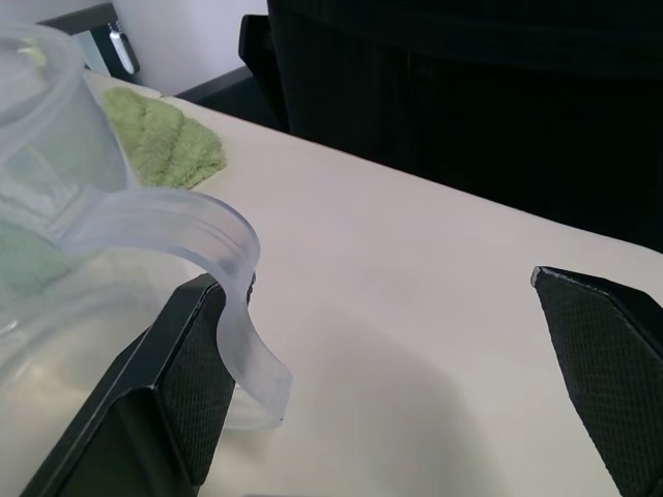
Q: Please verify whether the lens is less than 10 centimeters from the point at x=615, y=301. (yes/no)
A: Yes
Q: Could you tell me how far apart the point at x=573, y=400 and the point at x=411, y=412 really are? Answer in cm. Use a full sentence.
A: In the real scene, the point at x=573, y=400 and the point at x=411, y=412 are separated by 5.3 centimeters, point to point.
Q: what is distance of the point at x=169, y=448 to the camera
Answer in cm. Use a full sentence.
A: In camera coordinates, the point at x=169, y=448 has a depth of 6.1 centimeters.
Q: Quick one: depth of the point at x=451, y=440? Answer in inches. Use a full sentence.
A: The z-distance from the camera to the point at x=451, y=440 is 4.7 inches.
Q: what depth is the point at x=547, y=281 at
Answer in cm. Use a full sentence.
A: From the viewpoint of this photo, the point at x=547, y=281 is 9.3 centimeters away.
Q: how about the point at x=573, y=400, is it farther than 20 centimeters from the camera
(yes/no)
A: No
